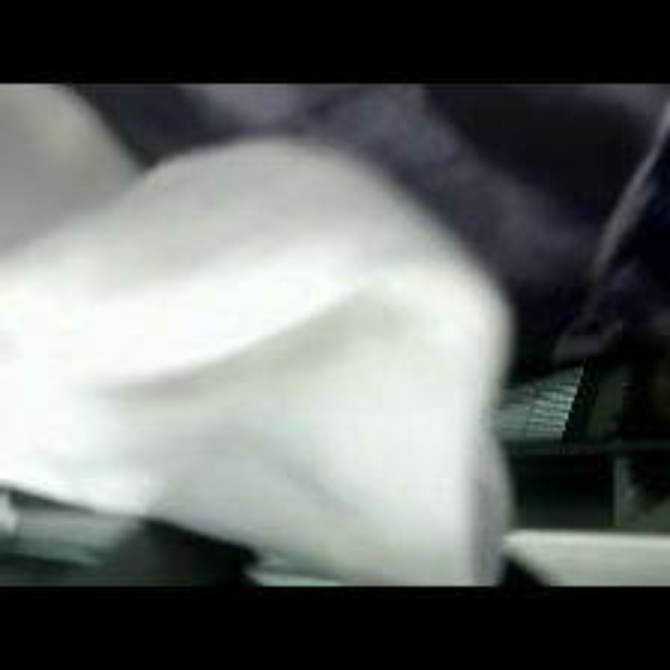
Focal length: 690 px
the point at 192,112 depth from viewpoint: 5 inches.
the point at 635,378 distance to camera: 5 inches.
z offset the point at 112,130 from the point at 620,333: 1 inch.
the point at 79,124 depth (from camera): 6 inches.
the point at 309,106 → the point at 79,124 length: 2 inches.
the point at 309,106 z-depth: 5 inches.
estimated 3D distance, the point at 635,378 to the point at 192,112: 4 inches.
